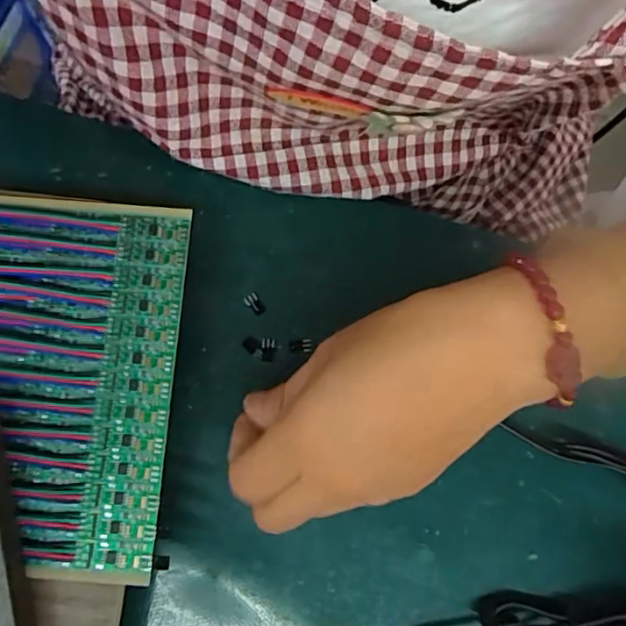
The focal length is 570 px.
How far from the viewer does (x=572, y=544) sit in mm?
276

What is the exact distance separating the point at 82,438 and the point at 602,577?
0.250 metres

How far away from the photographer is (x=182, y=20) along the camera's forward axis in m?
0.203

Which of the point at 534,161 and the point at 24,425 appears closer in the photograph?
the point at 24,425

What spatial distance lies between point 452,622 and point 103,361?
20.5cm

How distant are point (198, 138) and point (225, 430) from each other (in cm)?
14.1

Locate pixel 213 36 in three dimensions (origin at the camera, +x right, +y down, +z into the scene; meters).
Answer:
(-0.036, -0.101, 0.208)

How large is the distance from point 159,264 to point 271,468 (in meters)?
0.110

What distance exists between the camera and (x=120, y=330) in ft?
0.850

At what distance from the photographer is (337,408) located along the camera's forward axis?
202 millimetres

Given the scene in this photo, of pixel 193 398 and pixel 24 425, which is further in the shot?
pixel 193 398

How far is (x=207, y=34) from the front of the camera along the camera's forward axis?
0.207 m

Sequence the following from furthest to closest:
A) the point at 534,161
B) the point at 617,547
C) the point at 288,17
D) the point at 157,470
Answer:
the point at 534,161 > the point at 617,547 > the point at 157,470 > the point at 288,17

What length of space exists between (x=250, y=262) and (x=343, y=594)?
0.168 metres

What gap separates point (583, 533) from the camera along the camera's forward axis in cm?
27.7

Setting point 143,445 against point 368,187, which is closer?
point 143,445

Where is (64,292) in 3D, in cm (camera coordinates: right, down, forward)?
(-11.4, -0.9, 26.1)

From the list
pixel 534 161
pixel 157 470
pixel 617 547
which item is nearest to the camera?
pixel 157 470

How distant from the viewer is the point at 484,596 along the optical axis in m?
0.271

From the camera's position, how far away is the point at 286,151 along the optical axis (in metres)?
0.281

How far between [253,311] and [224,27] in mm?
135

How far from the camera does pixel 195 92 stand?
0.249 meters

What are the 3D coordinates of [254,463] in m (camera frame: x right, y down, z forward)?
(-0.023, 0.059, 0.222)
